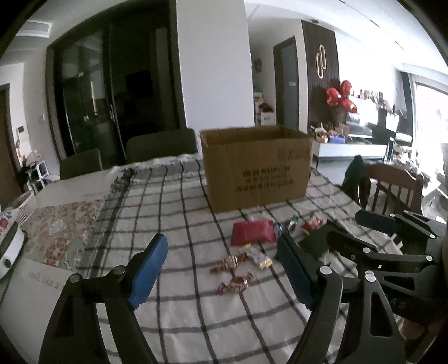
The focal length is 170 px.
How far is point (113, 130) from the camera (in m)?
1.364
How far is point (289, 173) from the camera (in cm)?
34.5
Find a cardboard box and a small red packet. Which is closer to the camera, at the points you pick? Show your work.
Cardboard box: pixel (257, 166), depth ≈ 32.4 cm
Small red packet: pixel (246, 231), depth ≈ 29.3 cm
Compare the depths: 29.3 < 32.4
Closer to the camera: small red packet
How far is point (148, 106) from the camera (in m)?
1.401
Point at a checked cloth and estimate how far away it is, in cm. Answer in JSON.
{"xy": [187, 324], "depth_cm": 17.1}
